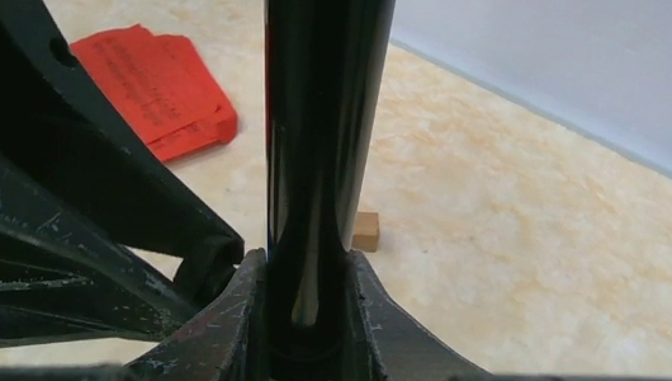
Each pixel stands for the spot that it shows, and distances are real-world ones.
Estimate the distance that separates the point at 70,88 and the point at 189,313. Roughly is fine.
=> Best guess: 7 centimetres.
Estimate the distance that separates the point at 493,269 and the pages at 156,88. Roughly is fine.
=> Straight line: 39 centimetres.
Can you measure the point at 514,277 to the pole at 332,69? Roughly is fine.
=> approx 43 centimetres
